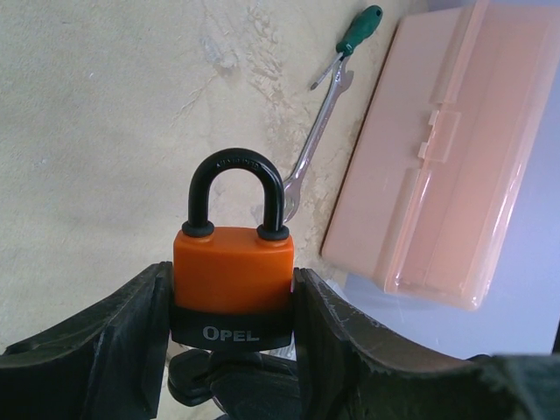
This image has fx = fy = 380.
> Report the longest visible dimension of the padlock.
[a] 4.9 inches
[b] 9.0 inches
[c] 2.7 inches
[c] 2.7 inches
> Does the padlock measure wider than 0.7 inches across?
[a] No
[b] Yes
[b] Yes
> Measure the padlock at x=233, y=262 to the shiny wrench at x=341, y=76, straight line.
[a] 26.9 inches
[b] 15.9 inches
[b] 15.9 inches
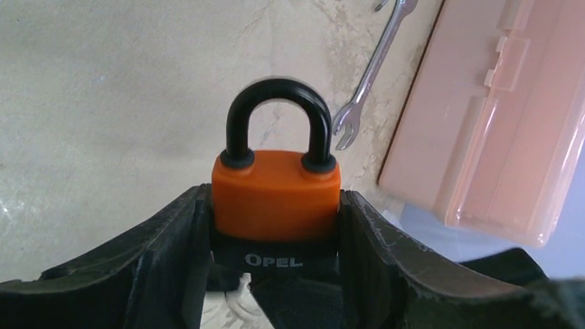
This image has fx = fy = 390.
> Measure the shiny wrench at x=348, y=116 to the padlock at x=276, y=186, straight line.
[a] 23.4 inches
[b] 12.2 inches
[b] 12.2 inches
